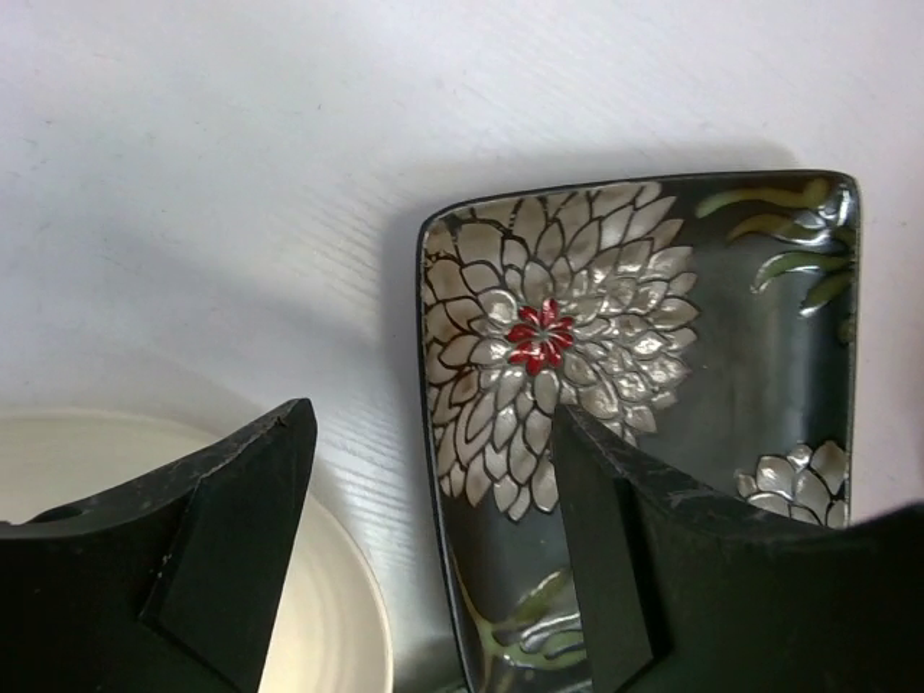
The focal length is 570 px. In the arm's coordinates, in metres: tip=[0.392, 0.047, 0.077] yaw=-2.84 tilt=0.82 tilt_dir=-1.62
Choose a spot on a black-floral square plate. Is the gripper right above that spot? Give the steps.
Black-floral square plate: at (679, 306)
Spot straight below the gripper: (380, 378)
Offset right in the image: about 0.118 m
Offset up in the image: about 0.025 m
Image right, in the arm's axes = (cos(yaw), sin(yaw)) = (cos(-2.84), sin(-2.84)) = (-0.955, -0.297)
Image up, in the arm's axes = (-sin(yaw), cos(yaw)) = (0.297, -0.955)
Move = offset right * image right + offset up * image up = 0.118 * (-0.955, -0.297) + 0.025 * (0.297, -0.955) = (-0.105, -0.059) m
Goal = tip + move = (0.392, 0.047) + (-0.105, -0.059) = (0.287, -0.012) m
Distance to move = sqrt((-0.105)^2 + (-0.059)^2) = 0.120 m
Lined up (within 0.02 m)? 0.120 >= 0.02, so no
